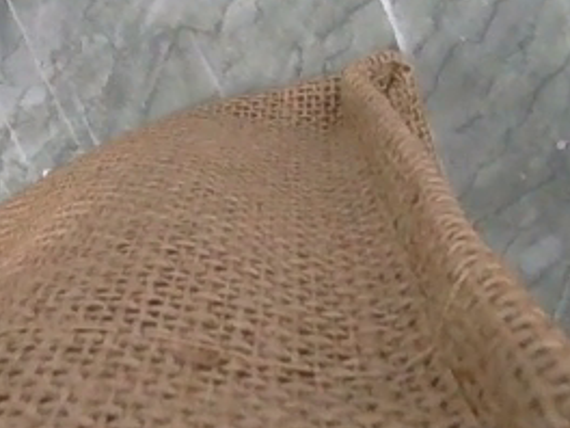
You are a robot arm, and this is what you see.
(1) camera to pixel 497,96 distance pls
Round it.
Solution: 20cm.
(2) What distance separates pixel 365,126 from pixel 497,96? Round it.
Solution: 5cm.
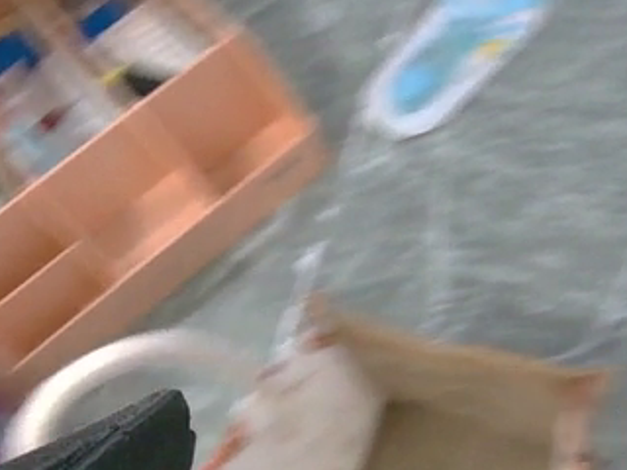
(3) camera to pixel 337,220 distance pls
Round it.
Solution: 54cm.
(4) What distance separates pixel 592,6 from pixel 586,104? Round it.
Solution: 9cm.
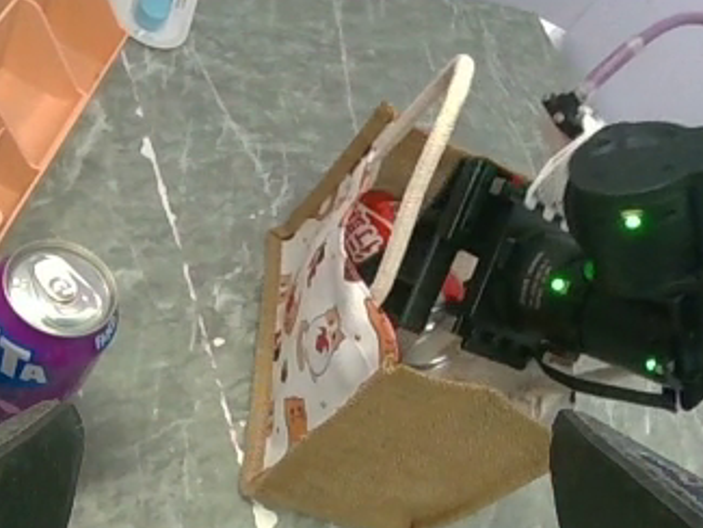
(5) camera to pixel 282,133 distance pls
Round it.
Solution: 72cm.
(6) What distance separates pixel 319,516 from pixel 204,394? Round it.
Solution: 11cm.
